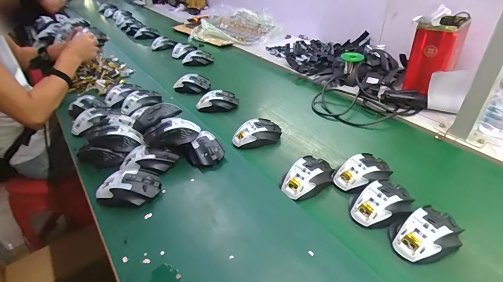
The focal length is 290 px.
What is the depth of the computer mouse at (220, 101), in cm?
81.7
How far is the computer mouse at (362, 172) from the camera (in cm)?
55.6
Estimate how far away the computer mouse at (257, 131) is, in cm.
68.3
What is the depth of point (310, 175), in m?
0.536
